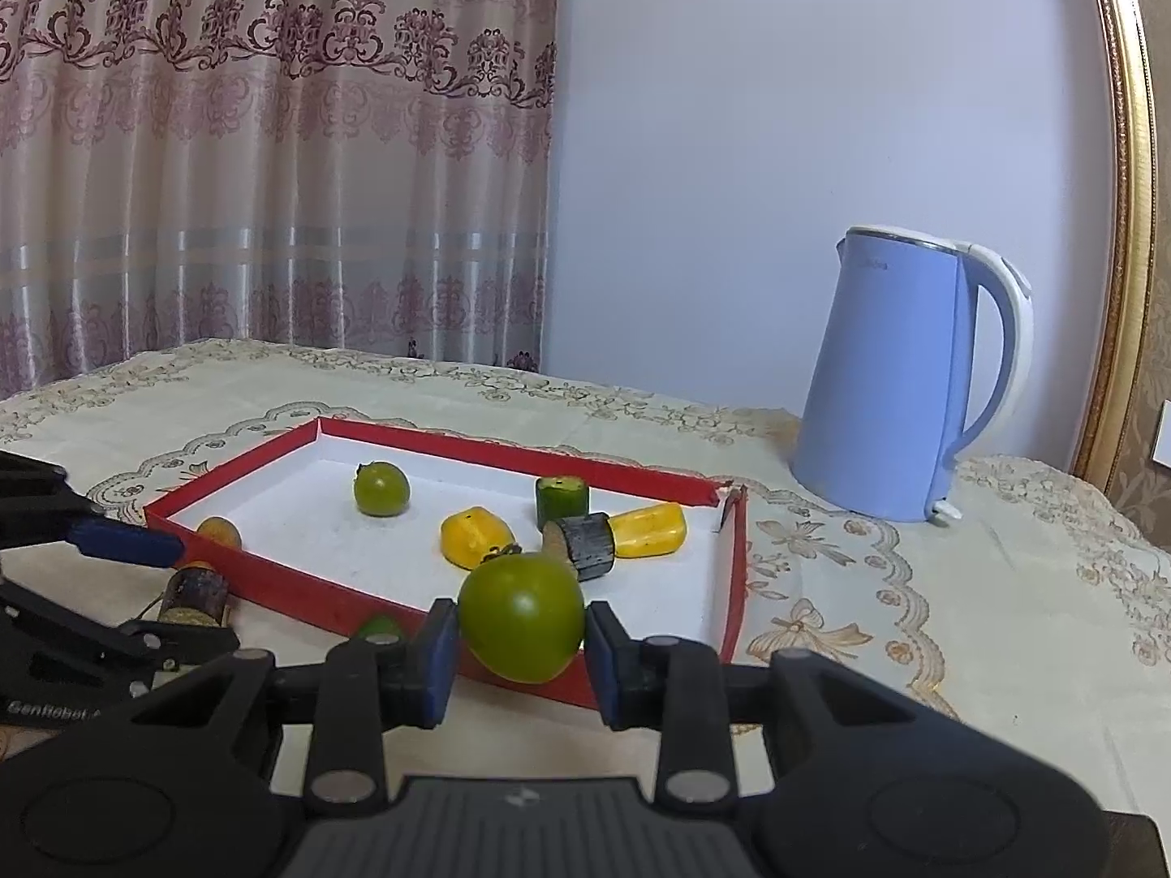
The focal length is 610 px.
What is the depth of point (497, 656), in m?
0.135
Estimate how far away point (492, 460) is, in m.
0.426
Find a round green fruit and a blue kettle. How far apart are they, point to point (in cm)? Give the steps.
Round green fruit: pixel (518, 604), depth ≈ 13.2 cm
Blue kettle: pixel (884, 429), depth ≈ 41.7 cm
Difference in the image plane ≈ 29.4 cm
Depth difference = 41.7 − 13.2 = 28.5 cm
Distance = √(difference in the image plane² + depth difference²) = √(29.4² + 28.5²) = 40.9 cm
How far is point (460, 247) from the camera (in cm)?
134.6
